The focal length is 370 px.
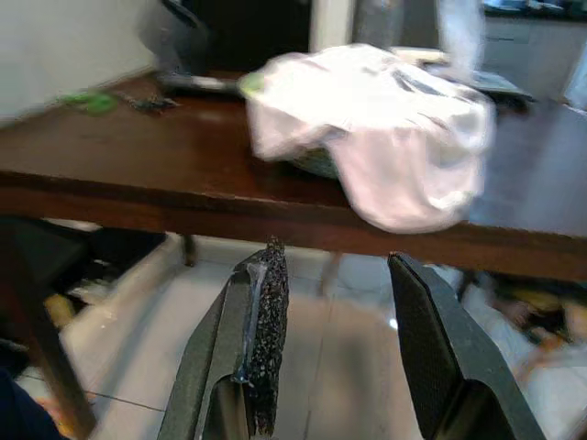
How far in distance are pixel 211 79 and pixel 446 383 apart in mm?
841

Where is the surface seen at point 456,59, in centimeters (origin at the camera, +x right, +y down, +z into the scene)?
(37.5, -36.7, 87.2)

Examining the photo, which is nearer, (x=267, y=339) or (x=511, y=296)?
(x=267, y=339)

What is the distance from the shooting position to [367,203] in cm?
42.0

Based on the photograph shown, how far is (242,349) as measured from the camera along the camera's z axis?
6.9cm

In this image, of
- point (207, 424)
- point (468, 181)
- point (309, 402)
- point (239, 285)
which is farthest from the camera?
point (309, 402)

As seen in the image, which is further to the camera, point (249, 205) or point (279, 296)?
point (249, 205)

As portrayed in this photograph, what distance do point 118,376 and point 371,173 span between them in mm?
992

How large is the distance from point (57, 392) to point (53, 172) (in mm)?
553

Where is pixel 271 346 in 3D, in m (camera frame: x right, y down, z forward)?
(-0.005, 0.027, 0.079)

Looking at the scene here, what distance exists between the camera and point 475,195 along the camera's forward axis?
1.501ft

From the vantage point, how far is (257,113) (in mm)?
452

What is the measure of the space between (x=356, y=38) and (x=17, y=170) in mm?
743

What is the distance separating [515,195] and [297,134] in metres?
0.285

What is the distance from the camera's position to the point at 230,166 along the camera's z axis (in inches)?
20.41

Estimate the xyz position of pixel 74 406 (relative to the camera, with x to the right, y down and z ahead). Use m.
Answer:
(-0.489, 0.422, 0.827)

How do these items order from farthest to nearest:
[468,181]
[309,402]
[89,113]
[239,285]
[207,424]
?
[309,402] → [89,113] → [468,181] → [239,285] → [207,424]

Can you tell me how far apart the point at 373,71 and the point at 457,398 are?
1.447ft

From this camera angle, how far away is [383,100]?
0.408 meters

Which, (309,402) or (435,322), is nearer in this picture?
(435,322)

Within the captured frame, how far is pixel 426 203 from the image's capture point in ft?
1.370

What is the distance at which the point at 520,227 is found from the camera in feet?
1.411

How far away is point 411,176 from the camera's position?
0.411 m
